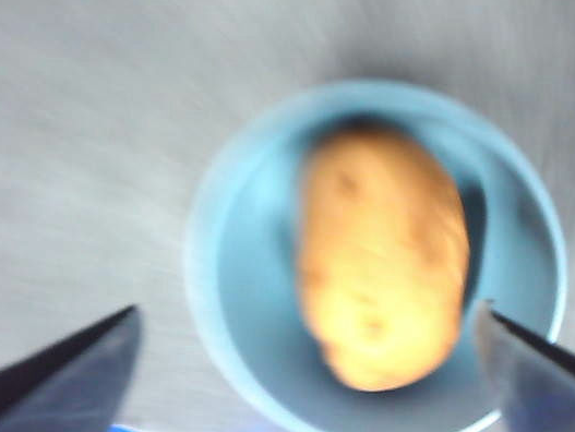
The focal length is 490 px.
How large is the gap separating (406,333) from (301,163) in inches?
3.04

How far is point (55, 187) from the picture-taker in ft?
0.814

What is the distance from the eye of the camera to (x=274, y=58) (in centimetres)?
21.4

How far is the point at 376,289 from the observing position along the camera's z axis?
0.157 meters

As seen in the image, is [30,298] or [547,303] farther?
[30,298]

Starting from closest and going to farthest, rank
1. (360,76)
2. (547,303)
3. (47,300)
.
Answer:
(547,303) → (360,76) → (47,300)

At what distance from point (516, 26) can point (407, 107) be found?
0.065m

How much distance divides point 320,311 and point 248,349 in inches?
1.30

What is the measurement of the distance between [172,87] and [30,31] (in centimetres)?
7.3

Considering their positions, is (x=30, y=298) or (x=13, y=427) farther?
(x=30, y=298)

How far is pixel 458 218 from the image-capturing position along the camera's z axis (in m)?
0.158

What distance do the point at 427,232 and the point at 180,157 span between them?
0.126 m

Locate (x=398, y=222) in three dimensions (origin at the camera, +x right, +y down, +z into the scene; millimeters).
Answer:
(35, 2, 152)

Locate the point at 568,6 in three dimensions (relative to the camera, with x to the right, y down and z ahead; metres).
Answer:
(0.108, -0.081, 0.184)

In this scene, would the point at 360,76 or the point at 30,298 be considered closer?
the point at 360,76

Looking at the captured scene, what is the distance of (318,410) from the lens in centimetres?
18.0

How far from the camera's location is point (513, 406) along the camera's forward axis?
0.081 metres

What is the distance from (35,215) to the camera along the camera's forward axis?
0.253 m

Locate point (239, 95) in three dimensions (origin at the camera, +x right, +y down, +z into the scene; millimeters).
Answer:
(-21, -54, 221)

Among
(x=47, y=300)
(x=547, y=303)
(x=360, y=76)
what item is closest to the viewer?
(x=547, y=303)

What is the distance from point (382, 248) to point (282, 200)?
0.194 ft

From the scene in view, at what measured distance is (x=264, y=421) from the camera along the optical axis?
0.795 ft

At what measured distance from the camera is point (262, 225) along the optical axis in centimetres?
19.9
